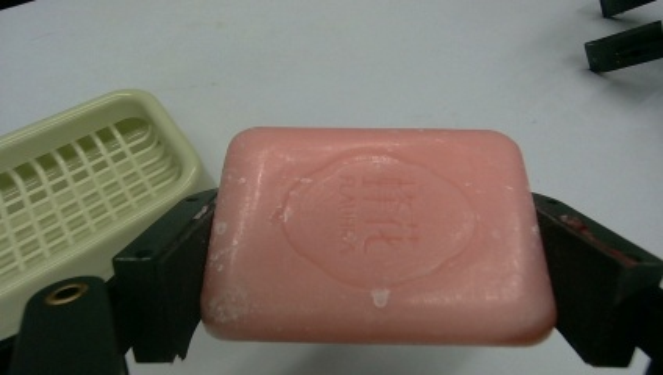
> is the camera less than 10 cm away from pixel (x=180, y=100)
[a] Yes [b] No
[b]
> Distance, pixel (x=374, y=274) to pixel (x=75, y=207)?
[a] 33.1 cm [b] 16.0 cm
[b]
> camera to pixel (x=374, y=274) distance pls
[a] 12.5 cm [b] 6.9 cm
[b]
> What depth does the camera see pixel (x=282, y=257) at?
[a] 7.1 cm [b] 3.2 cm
[a]
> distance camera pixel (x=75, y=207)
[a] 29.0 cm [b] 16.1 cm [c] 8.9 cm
[b]
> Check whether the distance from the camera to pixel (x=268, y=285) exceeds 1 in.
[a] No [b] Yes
[b]
